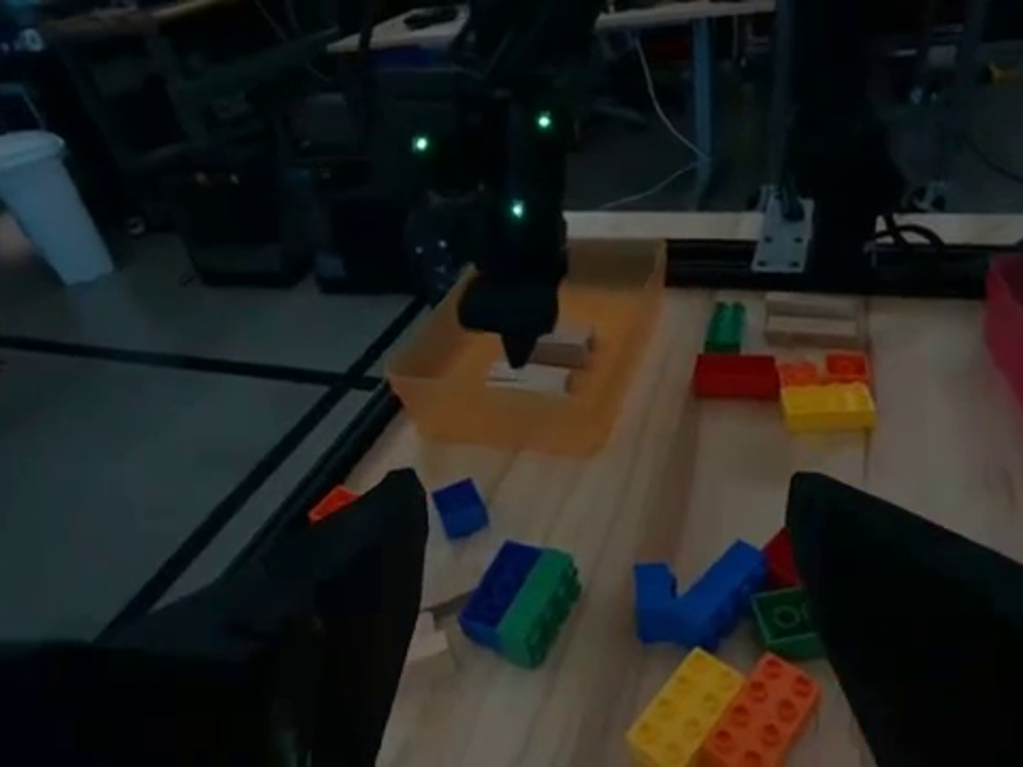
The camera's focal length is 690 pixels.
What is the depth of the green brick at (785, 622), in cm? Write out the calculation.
Actual span: about 3.7 cm
Edge pixels: (778, 591), (795, 659)
Span in the image = sqrt((795 - 778)^2 + (659 - 591)^2) = 70 px
Depth = focal length * actual span / span in the image = 690 * 3.7 / 70 = 36.5 cm
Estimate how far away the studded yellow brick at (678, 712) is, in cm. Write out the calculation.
Actual span: about 3.0 cm
Edge pixels: (654, 697), (707, 730)
Span in the image = sqrt((707 - 654)^2 + (730 - 697)^2) = 62 px
Depth = focal length * actual span / span in the image = 690 * 3.0 / 62 = 33.4 cm
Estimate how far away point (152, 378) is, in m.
2.395
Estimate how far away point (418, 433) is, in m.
0.593
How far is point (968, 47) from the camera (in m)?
3.229
